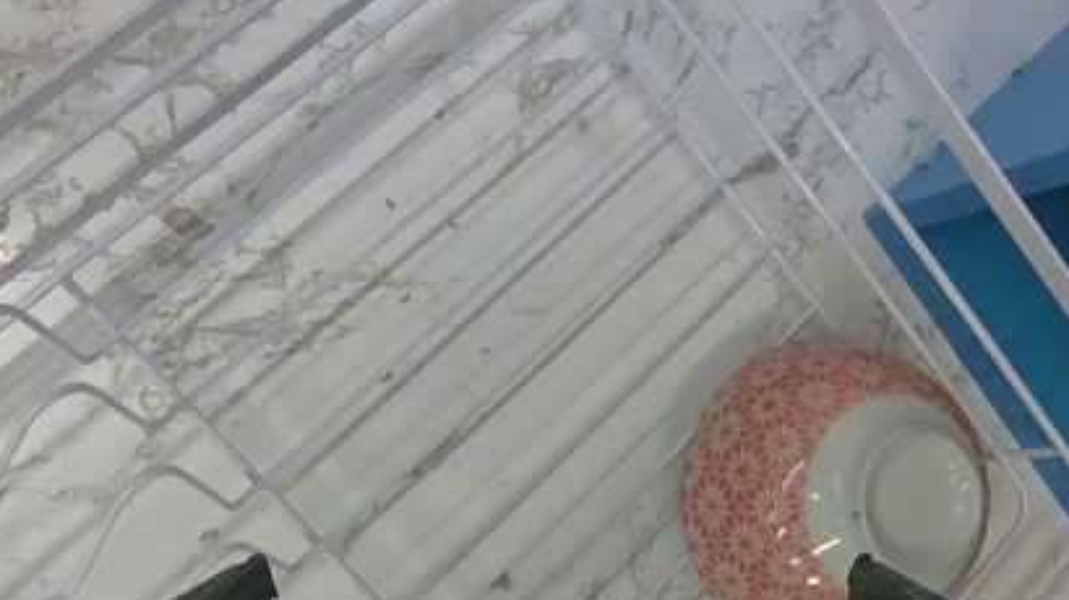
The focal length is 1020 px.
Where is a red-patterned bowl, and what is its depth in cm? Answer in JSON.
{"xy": [830, 455], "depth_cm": 32.4}
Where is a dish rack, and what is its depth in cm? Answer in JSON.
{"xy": [368, 267], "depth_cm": 35.0}
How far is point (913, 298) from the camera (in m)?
0.421
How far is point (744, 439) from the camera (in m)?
0.338
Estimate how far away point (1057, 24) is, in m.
0.441
